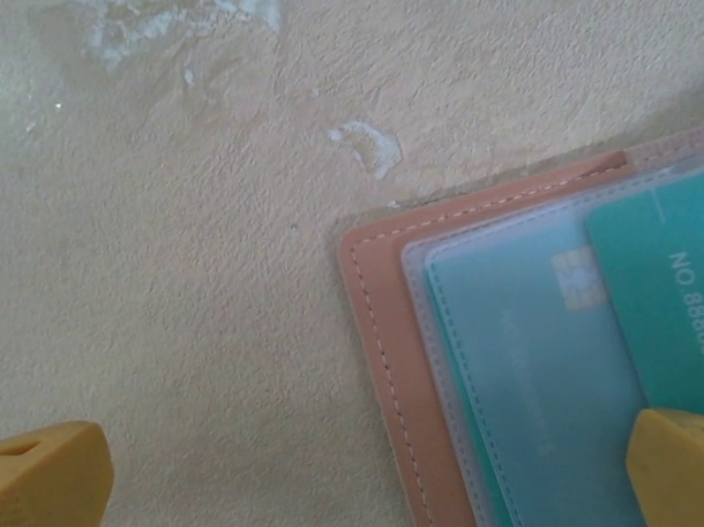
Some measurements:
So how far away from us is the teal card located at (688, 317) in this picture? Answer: Depth: 9.1 cm.
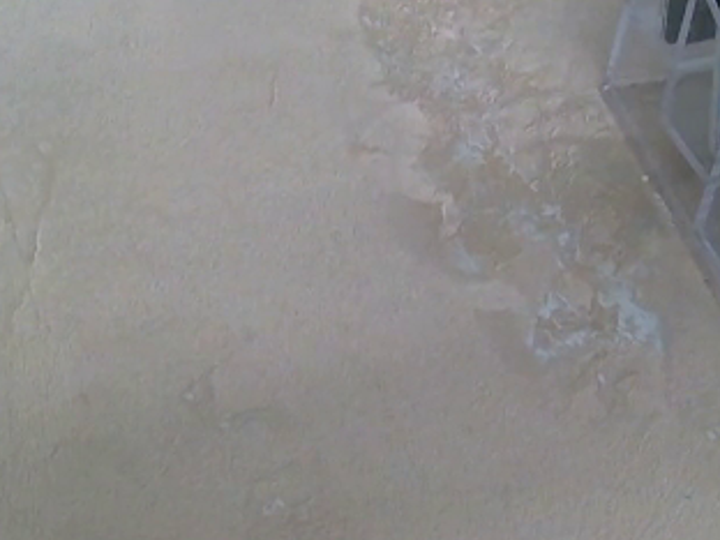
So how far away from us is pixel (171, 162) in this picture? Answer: Depth: 26.5 cm.
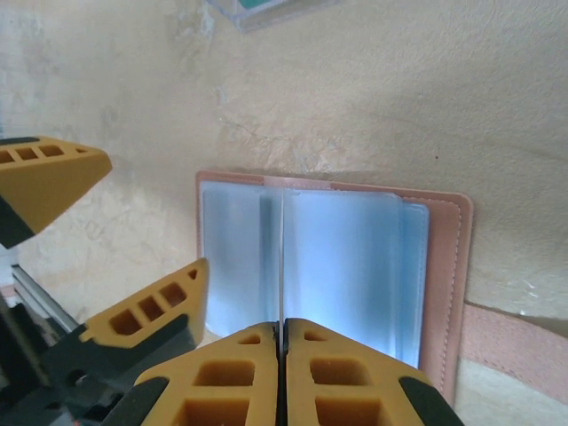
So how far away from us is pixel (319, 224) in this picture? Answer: Depth: 16.0 cm.
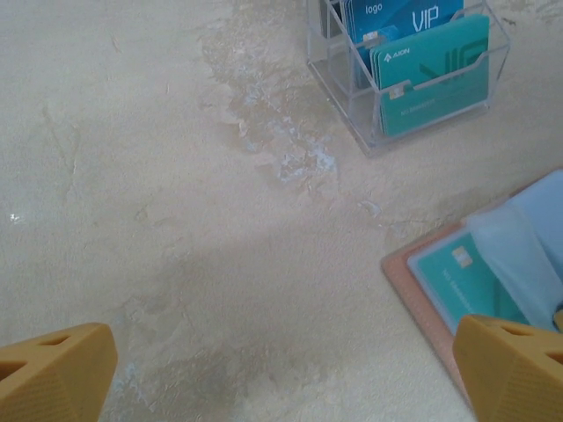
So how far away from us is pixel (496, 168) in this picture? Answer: Depth: 23.5 cm.
